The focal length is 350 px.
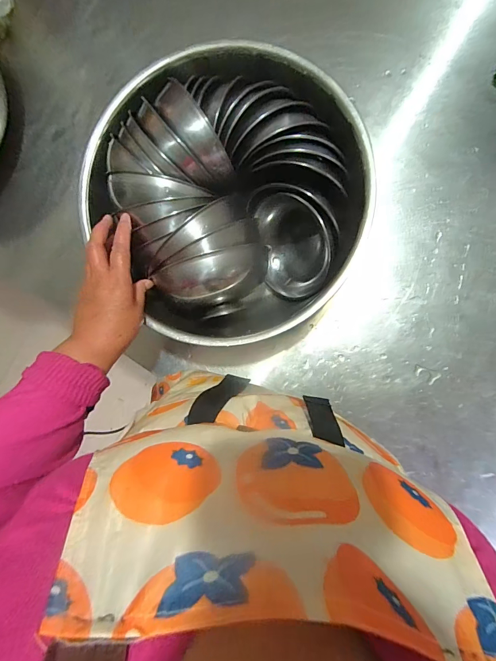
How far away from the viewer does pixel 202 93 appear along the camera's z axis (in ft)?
1.418

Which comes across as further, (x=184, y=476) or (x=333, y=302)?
(x=333, y=302)

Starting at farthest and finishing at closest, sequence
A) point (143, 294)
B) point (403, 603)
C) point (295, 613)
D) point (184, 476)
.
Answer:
point (143, 294) > point (184, 476) > point (403, 603) > point (295, 613)

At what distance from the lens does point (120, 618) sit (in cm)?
14.6

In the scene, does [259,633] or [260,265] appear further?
[260,265]

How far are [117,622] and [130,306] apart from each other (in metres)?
0.321

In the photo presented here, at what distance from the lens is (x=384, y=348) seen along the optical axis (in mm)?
539

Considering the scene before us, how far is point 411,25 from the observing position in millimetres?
537

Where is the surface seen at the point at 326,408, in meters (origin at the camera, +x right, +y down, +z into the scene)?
(0.082, 0.080, 0.362)

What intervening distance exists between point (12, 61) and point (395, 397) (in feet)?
2.821

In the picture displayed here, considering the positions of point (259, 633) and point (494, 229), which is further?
point (494, 229)

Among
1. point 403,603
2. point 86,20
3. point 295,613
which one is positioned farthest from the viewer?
point 86,20

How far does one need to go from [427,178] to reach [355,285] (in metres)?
0.194

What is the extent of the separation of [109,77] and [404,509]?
2.528ft

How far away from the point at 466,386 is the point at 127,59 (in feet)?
2.575

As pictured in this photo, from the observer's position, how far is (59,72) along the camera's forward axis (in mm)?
612

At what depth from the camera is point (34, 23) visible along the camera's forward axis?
634mm

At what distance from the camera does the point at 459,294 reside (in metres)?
0.526

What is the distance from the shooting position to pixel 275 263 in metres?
0.538

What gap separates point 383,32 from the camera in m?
0.550

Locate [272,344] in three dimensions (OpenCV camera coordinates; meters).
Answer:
(0.040, 0.023, 0.568)

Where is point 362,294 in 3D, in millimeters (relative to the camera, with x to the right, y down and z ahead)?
(176, -56, 537)

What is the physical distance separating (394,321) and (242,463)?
0.399 meters
